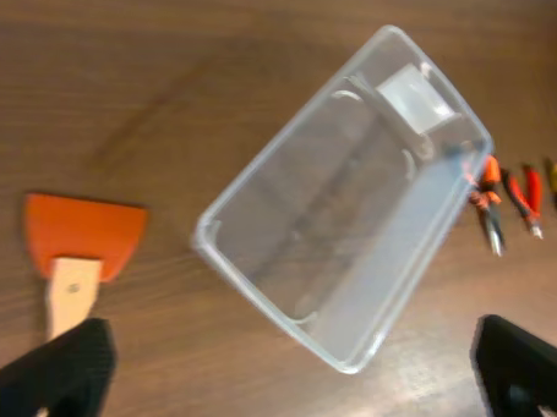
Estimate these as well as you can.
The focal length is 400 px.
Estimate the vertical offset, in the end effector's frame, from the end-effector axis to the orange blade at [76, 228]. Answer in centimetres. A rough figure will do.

Down: 10cm.

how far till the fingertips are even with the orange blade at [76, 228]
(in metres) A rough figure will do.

~0.23m.

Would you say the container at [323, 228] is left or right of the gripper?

Right.

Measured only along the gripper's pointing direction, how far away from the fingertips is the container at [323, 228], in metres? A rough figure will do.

~0.32m.

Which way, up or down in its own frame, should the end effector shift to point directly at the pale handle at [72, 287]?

Down.

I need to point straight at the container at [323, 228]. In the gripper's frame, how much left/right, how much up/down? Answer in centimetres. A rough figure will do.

Right: 3cm, then down: 16cm.

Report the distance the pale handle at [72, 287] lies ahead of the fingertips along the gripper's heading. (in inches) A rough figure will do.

~7in.

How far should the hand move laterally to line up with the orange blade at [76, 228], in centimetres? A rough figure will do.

Left: 19cm.

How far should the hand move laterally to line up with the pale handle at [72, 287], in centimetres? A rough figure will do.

Left: 19cm.

